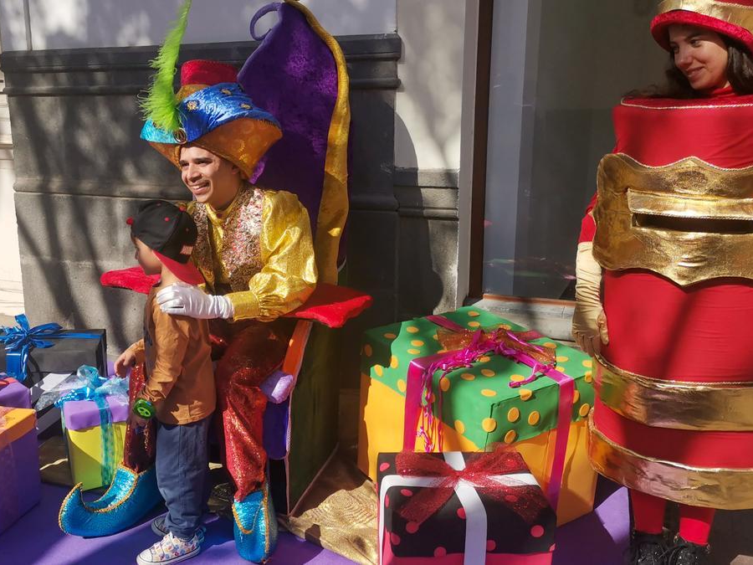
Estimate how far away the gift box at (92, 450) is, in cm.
293.4
